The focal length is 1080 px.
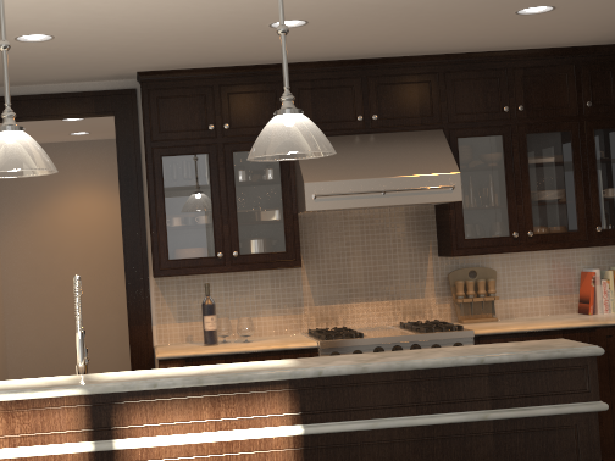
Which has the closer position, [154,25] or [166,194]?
[154,25]

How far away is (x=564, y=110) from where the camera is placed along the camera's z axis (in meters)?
6.88

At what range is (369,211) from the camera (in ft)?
22.9

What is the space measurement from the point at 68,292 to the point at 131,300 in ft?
11.8

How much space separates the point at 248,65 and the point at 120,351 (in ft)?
14.7

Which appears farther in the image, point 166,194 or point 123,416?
point 166,194

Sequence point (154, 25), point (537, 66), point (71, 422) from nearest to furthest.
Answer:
point (71, 422), point (154, 25), point (537, 66)

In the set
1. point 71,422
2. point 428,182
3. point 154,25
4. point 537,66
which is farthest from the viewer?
point 537,66

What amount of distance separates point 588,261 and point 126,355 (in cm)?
474

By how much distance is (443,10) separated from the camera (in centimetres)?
539

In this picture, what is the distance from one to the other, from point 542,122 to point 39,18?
133 inches

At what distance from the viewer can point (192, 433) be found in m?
3.49

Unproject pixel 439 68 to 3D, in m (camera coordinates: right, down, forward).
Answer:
(0.81, -1.00, 6.76)

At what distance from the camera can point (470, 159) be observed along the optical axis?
6.78 meters

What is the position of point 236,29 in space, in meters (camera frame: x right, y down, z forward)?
(-0.36, -1.02, 5.43)

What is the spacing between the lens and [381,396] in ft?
11.8

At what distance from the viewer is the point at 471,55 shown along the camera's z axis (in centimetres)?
678

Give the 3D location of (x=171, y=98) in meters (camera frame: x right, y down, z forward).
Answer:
(-0.83, -0.81, 6.50)

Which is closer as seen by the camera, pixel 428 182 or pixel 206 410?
pixel 206 410

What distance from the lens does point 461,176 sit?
6.77m

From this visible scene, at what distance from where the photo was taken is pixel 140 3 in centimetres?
465

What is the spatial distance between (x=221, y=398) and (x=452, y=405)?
30.0 inches

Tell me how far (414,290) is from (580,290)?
107cm
